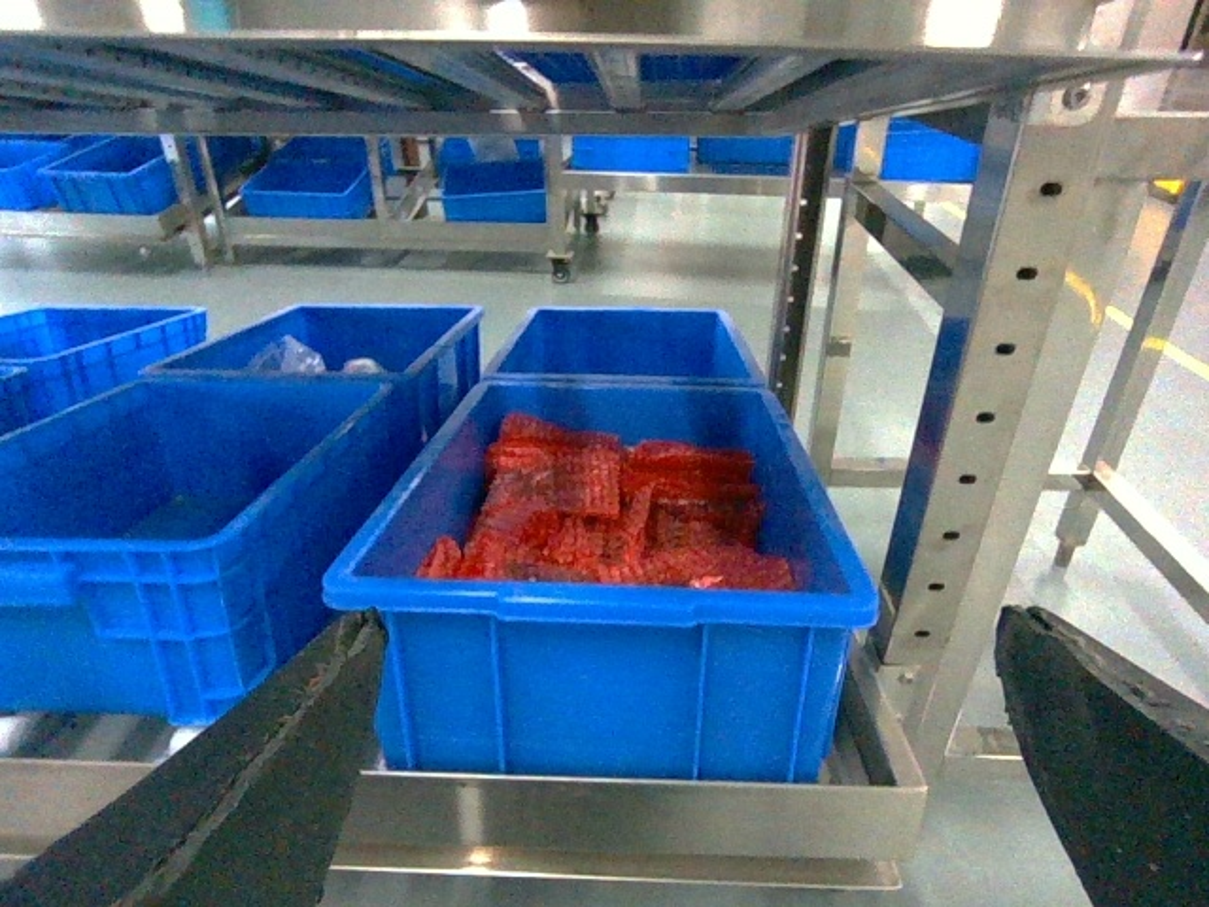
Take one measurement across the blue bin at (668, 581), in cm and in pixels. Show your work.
Real size ≈ 34.6 cm
Edge pixels: (329, 572), (873, 588)
Apparent size = √((873 − 329)² + (588 − 572)²) = 544 px
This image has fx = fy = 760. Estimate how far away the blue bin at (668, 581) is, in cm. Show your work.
Depth = focal length × real size / apparent size = 760 × 34.6 / 544 = 48.3 cm
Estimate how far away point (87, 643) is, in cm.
56.2
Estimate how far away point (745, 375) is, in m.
0.993
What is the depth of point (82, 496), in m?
0.809
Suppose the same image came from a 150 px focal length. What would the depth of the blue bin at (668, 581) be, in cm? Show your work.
Depth = focal length × real size / apparent size = 150 × 34.6 / 544 = 9.5 cm
